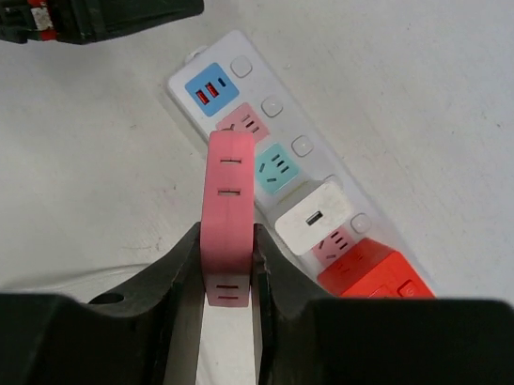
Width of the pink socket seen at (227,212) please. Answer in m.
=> about 0.016 metres
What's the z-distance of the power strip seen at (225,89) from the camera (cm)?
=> about 30.8 centimetres
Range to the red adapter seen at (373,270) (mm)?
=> about 259 millimetres
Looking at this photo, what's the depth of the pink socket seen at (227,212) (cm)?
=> about 11.7 centimetres
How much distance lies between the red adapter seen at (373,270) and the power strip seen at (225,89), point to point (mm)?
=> about 184 millimetres
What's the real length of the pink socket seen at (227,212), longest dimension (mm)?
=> about 65 millimetres
